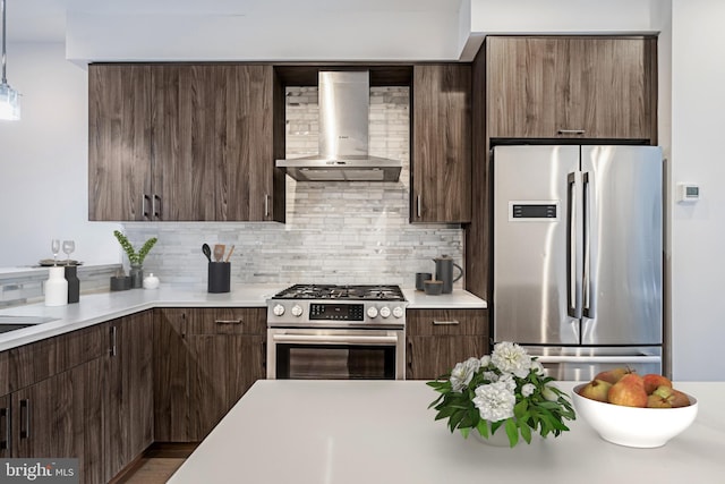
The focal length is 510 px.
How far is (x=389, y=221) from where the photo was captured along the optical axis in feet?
12.3

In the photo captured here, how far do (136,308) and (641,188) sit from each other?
9.30ft

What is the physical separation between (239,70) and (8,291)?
187 cm

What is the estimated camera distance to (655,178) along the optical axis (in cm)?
279

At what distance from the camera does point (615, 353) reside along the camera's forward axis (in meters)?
2.81

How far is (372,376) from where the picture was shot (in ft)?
9.68

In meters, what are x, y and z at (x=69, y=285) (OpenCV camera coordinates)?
(-1.60, 0.23, 2.78)

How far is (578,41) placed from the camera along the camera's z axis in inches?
116

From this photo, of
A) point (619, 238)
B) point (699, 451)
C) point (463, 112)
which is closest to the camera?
point (699, 451)

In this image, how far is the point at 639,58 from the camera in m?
2.93

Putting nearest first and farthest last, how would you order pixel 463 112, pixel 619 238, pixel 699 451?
1. pixel 699 451
2. pixel 619 238
3. pixel 463 112

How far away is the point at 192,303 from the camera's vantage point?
119 inches

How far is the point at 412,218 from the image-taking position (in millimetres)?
3383

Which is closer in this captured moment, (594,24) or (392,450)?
(392,450)

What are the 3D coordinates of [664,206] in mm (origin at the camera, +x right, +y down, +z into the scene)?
(1684, -196, 2846)

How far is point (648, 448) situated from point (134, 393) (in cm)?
257

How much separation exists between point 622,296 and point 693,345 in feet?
1.54

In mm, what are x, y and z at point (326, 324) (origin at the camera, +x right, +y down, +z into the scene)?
(-207, 479, 2953)

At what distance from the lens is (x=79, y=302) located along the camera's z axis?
2.90m

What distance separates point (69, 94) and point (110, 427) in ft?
8.82

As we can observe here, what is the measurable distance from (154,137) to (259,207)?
2.73 ft

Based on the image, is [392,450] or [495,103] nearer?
[392,450]

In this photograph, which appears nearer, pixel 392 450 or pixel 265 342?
pixel 392 450
